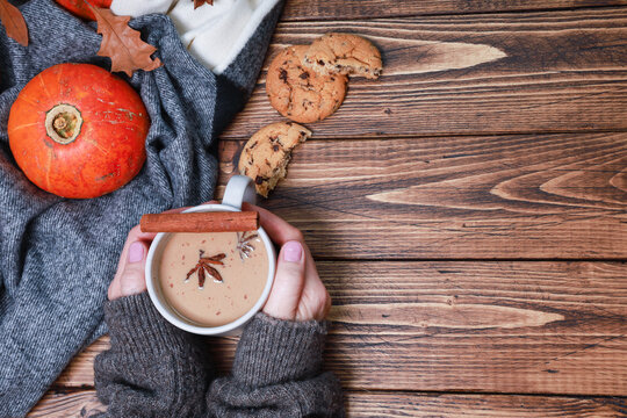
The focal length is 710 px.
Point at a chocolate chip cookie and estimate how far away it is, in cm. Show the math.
Position in the image: (302, 87)
Opposite edges: (269, 66), (336, 109)
Size in the image = √((336 − 269)² + (109 − 66)²) = 80 px
Real size ≈ 6.7 cm
Depth = focal length × real size / size in the image = 710 × 6.7 / 80 = 59.5 cm
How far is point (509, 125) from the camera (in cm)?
59.9
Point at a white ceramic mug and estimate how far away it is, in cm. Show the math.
Position in the image: (157, 247)
Opposite edges: (179, 326), (251, 180)
Size in the image = √((251 − 179)² + (326 − 180)²) = 163 px
Real size ≈ 11.6 cm
Depth = focal length × real size / size in the image = 710 × 11.6 / 163 = 50.5 cm
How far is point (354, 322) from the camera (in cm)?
58.7
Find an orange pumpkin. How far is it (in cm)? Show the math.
Position in the image: (78, 130)
Opposite edges: (11, 109), (145, 152)
Size in the image = √((145 − 11)² + (152 − 109)²) = 141 px
Real size ≈ 11.4 cm
Depth = focal length × real size / size in the image = 710 × 11.4 / 141 = 57.4 cm
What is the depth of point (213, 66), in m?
0.603
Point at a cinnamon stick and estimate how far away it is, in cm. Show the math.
Position in the image: (201, 222)
Opposite edges: (139, 223), (258, 221)
Size in the image = √((258 − 139)² + (223 − 221)²) = 119 px
Real size ≈ 8.2 cm
Depth = focal length × real size / size in the image = 710 × 8.2 / 119 = 48.9 cm
